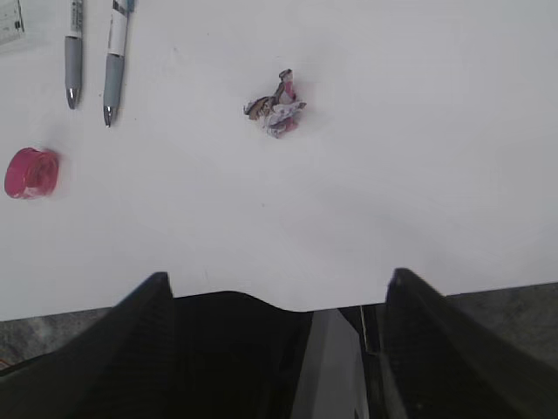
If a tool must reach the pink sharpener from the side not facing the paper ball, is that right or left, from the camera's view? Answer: Left.
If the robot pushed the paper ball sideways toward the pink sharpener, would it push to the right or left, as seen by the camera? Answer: Left.
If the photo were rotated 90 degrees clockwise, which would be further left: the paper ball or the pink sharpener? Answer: The pink sharpener.
